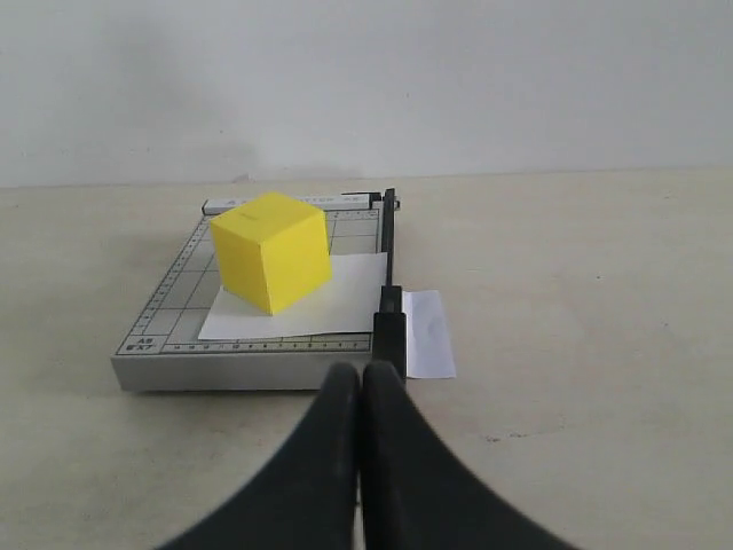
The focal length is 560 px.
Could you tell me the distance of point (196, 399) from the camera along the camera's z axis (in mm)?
391

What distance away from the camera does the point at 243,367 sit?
1.234ft

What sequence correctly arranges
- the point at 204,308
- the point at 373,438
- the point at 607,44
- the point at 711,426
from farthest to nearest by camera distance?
the point at 607,44 > the point at 204,308 > the point at 711,426 > the point at 373,438

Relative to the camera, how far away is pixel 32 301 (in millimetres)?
506

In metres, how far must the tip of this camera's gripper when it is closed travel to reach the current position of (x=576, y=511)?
0.243

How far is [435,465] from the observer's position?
3.12 inches

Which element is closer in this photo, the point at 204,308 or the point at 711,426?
the point at 711,426

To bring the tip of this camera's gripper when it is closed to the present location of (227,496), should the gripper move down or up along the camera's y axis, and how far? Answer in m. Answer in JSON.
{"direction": "down", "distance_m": 0.110}

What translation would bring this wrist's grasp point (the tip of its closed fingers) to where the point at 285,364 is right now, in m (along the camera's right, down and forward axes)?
(-0.050, 0.046, 0.253)

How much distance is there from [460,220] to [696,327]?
0.232 m

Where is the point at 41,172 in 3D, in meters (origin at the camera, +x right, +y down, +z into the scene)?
(-0.409, -0.091, 0.732)

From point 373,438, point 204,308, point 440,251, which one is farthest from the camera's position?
point 440,251

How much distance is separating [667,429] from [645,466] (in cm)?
3.5

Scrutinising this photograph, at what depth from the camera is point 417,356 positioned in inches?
16.24

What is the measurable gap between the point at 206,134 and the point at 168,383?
37.5cm

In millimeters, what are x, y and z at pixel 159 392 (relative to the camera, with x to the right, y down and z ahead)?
(-141, 104, 399)

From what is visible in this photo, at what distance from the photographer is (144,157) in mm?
707

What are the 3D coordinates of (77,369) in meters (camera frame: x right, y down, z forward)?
(-0.211, 0.094, 0.425)

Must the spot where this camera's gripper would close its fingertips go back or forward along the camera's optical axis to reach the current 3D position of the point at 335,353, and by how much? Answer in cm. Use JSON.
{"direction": "forward", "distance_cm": 24.7}

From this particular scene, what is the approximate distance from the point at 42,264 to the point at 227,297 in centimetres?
25.2

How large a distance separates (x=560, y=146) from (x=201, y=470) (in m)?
0.508

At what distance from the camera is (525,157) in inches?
25.88

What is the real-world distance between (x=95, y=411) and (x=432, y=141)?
443 mm

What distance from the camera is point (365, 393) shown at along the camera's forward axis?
103mm

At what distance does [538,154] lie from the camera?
0.654m

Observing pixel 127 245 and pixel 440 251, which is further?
pixel 127 245

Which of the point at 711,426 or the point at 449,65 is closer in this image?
the point at 711,426
